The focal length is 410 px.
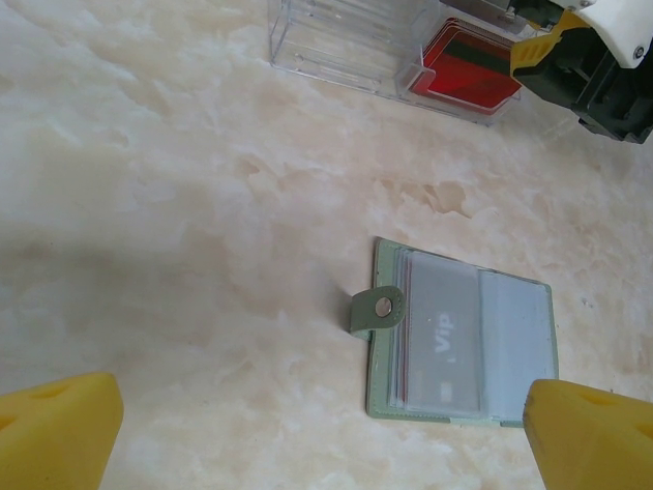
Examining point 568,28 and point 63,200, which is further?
point 568,28

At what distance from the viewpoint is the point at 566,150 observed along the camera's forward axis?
1.282 ft

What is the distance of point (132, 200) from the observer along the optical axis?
197mm

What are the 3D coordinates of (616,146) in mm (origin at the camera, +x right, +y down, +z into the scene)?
(312, -106, 439)

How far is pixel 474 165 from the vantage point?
322mm

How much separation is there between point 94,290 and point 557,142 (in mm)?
402

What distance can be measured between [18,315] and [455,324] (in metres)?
0.23

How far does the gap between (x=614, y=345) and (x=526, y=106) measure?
0.22m

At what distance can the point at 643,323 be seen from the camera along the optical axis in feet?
1.22

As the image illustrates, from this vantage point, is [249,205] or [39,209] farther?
[249,205]

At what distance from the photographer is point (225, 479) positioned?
0.18 meters

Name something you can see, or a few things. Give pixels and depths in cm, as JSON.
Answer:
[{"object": "box", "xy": [348, 42], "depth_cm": 29.4}, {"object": "silver credit card marked VIP", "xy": [443, 343], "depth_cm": 25.0}]

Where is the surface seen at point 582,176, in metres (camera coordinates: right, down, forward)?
(0.246, -0.066, 0.391)

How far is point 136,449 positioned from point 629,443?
0.17m

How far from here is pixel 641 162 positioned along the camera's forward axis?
0.46 metres

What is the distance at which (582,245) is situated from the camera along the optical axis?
1.181 ft

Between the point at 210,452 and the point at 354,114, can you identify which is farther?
the point at 354,114

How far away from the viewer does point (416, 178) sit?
0.29 metres
